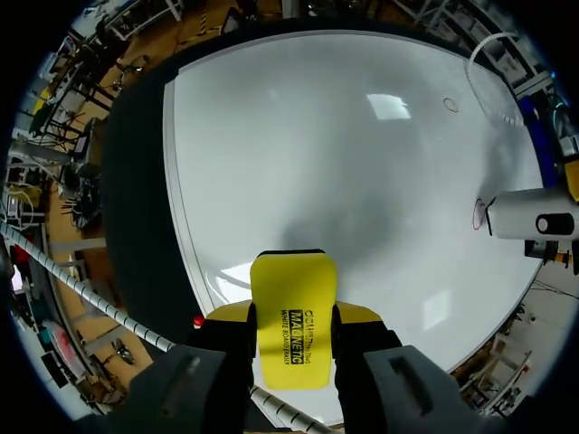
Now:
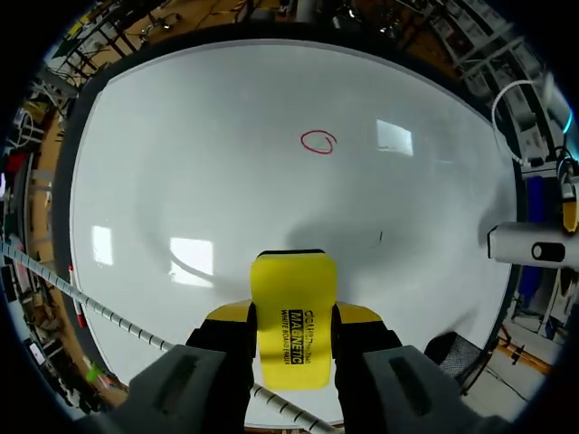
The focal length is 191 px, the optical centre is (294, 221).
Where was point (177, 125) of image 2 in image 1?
[366, 91]
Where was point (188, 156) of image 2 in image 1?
[396, 116]
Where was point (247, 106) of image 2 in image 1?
[407, 82]
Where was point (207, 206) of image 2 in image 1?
[428, 152]
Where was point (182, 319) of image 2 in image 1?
[432, 265]
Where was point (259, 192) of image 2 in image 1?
[447, 138]
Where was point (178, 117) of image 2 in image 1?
[361, 85]
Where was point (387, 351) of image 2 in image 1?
on the gripper
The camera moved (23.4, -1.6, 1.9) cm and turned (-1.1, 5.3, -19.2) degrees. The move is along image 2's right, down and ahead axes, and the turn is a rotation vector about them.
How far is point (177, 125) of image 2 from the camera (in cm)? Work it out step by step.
Match in image 1: (366, 91)
Lens distortion: too large to triangulate
Estimated depth ≈ 15.5 cm
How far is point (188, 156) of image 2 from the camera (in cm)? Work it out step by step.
Match in image 1: (396, 116)
Lens distortion: too large to triangulate
Estimated depth ≈ 15.8 cm
